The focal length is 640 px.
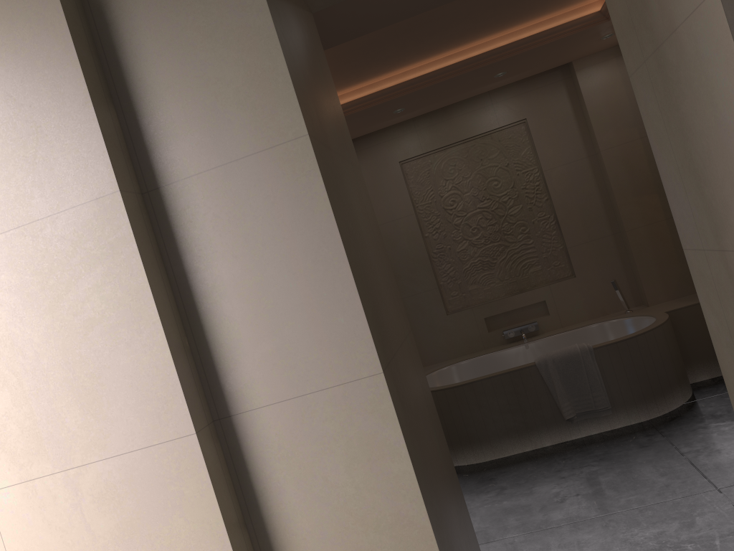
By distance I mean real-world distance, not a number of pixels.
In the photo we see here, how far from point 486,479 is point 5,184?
316 centimetres

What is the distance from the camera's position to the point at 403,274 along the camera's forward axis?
5284mm

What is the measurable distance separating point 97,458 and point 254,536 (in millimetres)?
458

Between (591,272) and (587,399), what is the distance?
1.36 meters

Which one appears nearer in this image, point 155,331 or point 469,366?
point 155,331

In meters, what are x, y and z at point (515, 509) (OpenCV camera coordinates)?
(0.78, 1.23, 3.34)

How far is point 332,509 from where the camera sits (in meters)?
1.65

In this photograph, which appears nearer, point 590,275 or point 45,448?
point 45,448

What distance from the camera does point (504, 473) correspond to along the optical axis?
388 centimetres

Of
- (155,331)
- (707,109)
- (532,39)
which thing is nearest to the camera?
(155,331)

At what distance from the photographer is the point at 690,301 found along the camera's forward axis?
4546 millimetres

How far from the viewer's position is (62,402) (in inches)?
64.5

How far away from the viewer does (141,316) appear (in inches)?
62.6

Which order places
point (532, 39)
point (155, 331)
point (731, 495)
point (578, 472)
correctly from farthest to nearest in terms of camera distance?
point (532, 39) → point (578, 472) → point (731, 495) → point (155, 331)

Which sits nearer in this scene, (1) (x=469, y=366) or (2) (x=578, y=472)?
(2) (x=578, y=472)

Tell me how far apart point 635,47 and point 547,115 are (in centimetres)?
305

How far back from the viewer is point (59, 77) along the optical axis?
1.59 metres

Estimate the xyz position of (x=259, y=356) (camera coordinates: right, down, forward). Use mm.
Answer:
(-283, 213, 1665)

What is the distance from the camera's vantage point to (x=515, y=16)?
12.8 ft

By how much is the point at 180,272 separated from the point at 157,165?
0.95 feet

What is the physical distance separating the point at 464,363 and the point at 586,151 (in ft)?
6.32

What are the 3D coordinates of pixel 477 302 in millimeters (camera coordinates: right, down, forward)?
(904, 221, 5223)

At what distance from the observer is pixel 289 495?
167cm
